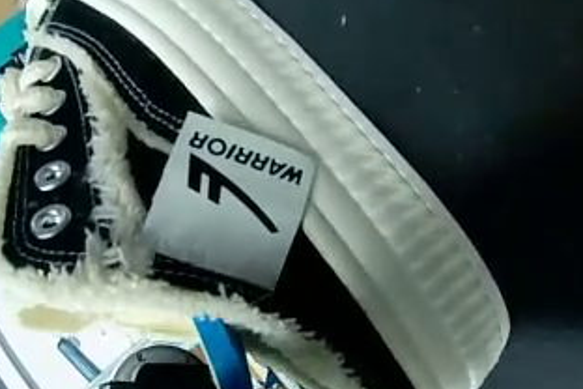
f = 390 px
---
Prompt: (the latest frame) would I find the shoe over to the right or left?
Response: right

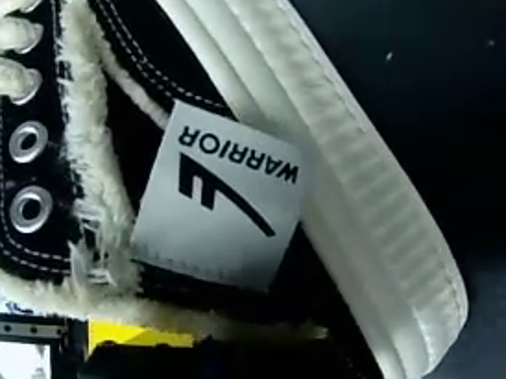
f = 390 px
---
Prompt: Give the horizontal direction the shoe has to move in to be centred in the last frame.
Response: right

